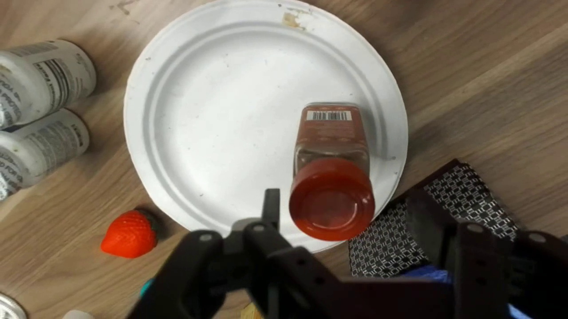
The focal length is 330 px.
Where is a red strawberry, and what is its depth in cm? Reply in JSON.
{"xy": [129, 242], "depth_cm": 28.9}
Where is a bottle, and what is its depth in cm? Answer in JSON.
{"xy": [332, 200], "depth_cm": 16.9}
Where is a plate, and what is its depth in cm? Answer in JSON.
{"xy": [251, 58], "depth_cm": 23.7}
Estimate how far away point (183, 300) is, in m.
0.09
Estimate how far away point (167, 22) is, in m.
0.23
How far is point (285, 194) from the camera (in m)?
0.29
